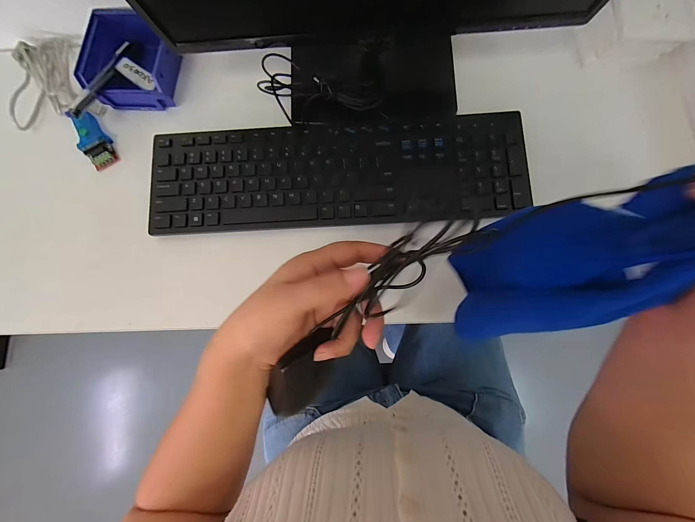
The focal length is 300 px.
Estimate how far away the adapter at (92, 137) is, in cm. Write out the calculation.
Edge pixels: (73, 117), (109, 166)
True span ≈ 7.8 cm
Apparent span = √((109 - 73)² + (166 - 117)²) = 61 px
Distance from the camera = focal length · true span / apparent span = 300 · 7.8 / 61 = 38.4 cm
